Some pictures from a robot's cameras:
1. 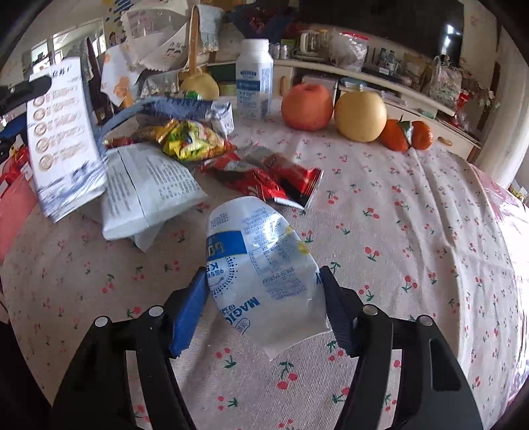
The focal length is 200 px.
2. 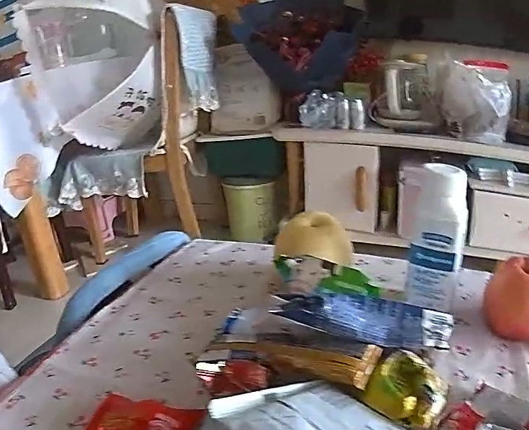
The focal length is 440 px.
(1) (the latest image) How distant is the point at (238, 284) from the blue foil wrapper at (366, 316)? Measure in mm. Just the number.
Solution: 204
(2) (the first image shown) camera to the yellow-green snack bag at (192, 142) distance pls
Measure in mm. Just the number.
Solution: 178
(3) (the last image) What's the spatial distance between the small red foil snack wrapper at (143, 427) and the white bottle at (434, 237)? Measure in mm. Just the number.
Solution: 277
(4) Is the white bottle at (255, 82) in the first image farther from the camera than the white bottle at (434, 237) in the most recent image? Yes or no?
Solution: No
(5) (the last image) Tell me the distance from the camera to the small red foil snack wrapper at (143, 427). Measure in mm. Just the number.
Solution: 244
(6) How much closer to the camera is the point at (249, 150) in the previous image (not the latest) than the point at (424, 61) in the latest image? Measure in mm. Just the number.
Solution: 1232
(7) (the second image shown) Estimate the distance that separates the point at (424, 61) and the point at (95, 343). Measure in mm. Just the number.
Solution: 1456
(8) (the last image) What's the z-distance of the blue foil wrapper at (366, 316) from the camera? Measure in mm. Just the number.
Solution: 290
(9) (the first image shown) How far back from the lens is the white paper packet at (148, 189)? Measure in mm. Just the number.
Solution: 144
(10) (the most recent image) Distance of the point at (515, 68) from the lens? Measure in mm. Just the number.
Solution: 1358
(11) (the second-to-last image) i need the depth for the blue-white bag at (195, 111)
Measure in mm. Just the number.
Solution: 206
